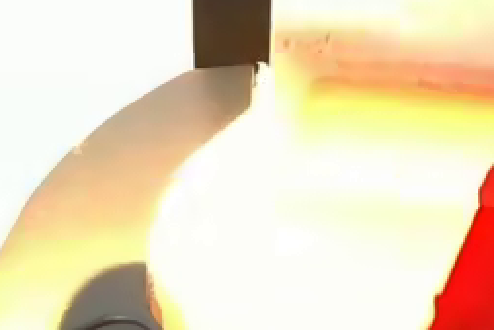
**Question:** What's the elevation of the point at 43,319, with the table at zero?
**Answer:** 10.6 cm

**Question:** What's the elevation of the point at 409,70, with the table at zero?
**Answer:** 0.0 cm

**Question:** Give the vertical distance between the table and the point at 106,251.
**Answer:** 9.6 cm

